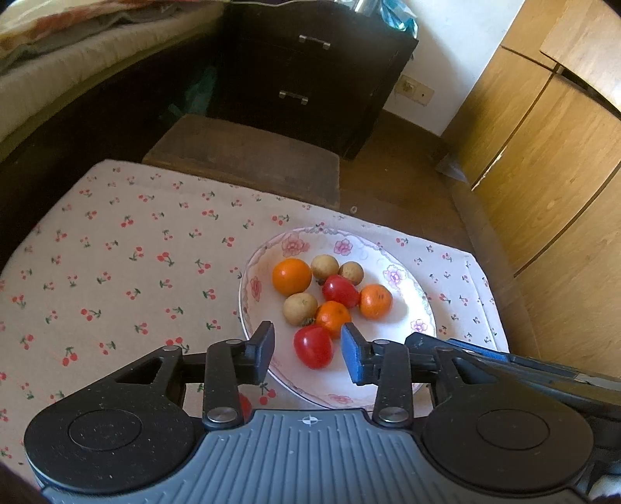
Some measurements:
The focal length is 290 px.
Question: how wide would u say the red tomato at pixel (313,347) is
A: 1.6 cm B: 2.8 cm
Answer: B

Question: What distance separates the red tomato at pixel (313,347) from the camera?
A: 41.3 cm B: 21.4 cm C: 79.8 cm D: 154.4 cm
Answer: B

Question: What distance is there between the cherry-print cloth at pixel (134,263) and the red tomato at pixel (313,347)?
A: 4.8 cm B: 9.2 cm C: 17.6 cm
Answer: C

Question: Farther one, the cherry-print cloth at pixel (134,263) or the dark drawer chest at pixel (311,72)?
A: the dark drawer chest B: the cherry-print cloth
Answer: A

